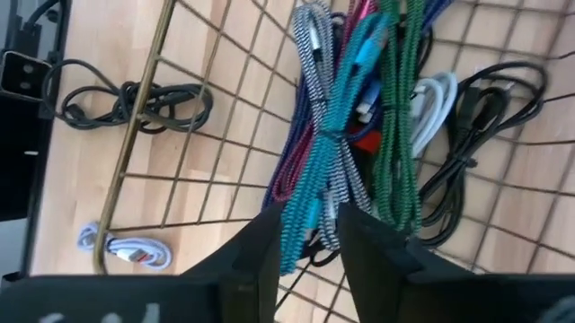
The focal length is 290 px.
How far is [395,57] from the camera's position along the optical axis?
18.6cm

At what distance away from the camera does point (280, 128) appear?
24.5 cm

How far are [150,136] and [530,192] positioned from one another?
1.028 ft

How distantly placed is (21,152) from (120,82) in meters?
0.159

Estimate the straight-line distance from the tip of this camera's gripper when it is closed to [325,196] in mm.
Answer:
69

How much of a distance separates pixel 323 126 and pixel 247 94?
105 millimetres

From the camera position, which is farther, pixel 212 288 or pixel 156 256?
pixel 156 256

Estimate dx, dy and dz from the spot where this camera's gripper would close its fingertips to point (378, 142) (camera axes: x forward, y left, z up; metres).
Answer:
(0.088, -0.053, 0.033)

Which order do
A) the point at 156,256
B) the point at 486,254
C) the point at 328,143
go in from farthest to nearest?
1. the point at 156,256
2. the point at 486,254
3. the point at 328,143

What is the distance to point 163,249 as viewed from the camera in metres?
0.270

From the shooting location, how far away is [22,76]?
30.4 cm

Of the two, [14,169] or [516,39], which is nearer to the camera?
[516,39]

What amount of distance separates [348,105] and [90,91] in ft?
0.968

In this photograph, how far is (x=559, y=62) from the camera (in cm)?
18.6

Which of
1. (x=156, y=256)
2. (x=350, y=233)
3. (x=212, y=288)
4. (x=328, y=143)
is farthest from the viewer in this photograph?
(x=156, y=256)

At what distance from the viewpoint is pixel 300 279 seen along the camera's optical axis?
0.233 metres

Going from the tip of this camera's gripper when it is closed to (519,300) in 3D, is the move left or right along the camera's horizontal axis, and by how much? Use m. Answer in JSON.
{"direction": "right", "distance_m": 0.019}

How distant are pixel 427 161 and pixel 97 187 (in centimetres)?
32.1

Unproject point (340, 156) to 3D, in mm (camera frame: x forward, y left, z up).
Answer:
(182, -35, 5)

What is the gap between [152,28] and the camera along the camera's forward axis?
296mm

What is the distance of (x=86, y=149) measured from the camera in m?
0.319

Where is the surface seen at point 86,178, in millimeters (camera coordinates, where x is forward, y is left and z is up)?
(318, 217, -16)

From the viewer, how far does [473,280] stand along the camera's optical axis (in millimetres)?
43

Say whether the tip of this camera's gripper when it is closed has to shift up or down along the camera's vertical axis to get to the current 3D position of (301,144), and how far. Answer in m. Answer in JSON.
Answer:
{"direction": "up", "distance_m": 0.032}

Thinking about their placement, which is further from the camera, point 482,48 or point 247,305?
point 482,48

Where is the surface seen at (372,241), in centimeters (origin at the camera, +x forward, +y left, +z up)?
(7.5, -2.3, -2.0)

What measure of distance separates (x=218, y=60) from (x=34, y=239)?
30.7 cm
